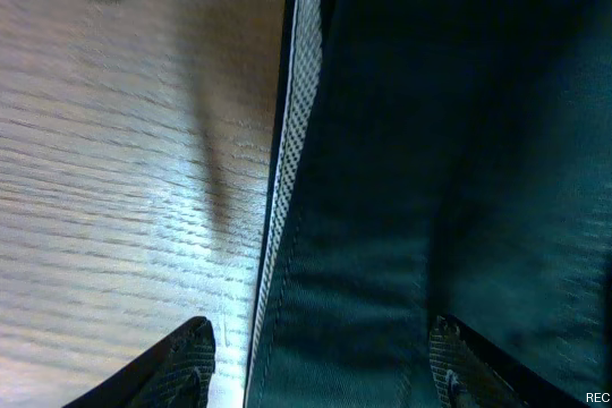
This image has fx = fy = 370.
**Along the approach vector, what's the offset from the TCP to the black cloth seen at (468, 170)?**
Around 3.6 centimetres to go.

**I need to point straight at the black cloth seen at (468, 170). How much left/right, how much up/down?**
Needs 4.6 centimetres right and 3.2 centimetres up to point at the black cloth seen at (468, 170).

